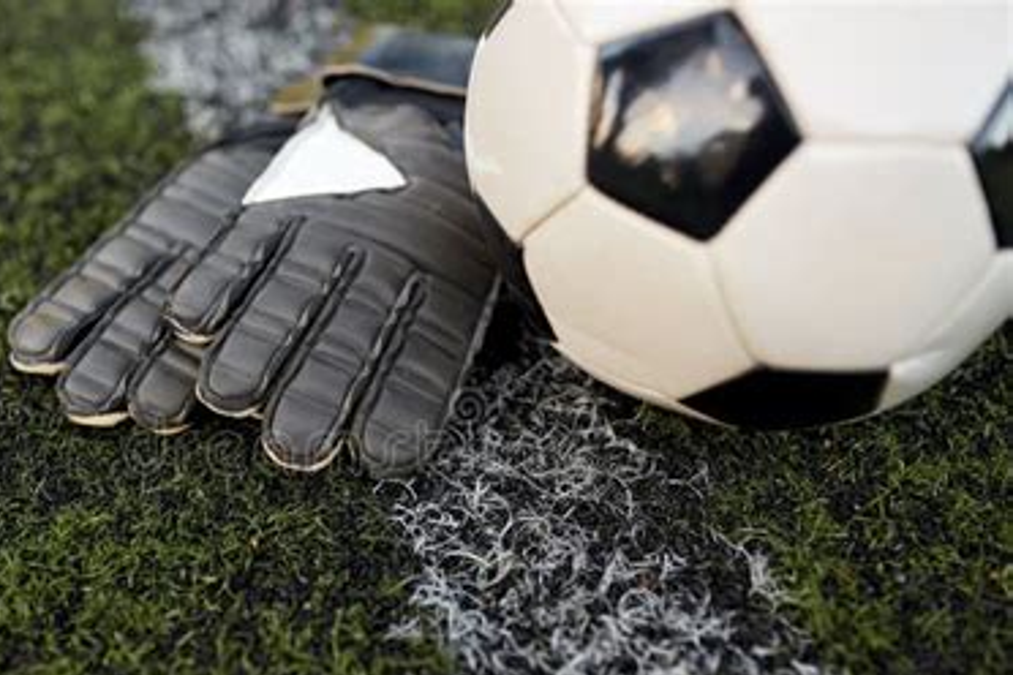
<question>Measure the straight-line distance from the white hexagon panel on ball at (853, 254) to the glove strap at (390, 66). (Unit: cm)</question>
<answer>approximately 25.3 cm</answer>
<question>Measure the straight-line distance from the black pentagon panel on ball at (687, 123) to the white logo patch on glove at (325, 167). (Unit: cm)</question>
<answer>approximately 18.0 cm</answer>
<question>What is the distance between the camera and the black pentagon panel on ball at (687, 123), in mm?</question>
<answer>approximately 545 mm</answer>
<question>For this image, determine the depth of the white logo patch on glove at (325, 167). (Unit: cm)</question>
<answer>approximately 68.4 cm</answer>
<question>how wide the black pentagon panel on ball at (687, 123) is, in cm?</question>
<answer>approximately 6.6 cm</answer>
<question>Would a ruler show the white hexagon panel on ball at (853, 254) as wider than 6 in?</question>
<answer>no</answer>
